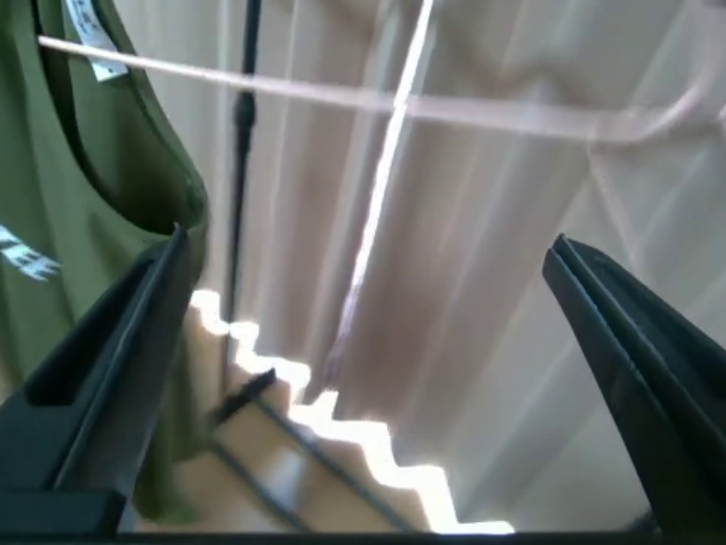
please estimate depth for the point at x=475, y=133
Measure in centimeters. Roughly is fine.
71 cm
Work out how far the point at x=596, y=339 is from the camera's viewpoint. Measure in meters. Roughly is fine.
0.15 m
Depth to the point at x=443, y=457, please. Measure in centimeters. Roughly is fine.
113 cm
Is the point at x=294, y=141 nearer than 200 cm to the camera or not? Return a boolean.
true
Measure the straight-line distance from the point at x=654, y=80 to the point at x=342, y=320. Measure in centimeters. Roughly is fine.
71 cm
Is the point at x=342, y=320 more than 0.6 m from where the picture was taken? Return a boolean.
true
